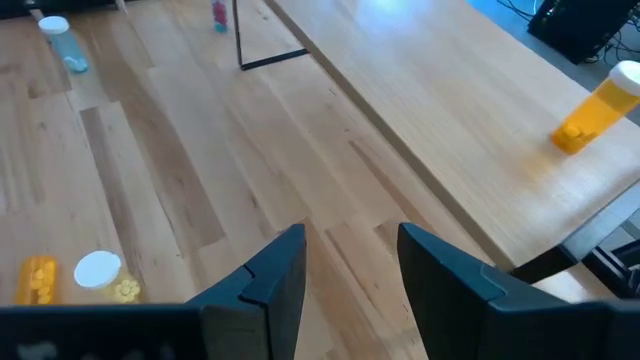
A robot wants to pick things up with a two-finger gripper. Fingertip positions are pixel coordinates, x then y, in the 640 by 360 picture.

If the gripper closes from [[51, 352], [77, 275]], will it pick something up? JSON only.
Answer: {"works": false, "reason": "slips"}

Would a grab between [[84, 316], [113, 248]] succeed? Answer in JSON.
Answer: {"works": true}

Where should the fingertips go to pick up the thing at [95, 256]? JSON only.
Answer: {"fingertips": [[85, 309], [138, 256]]}

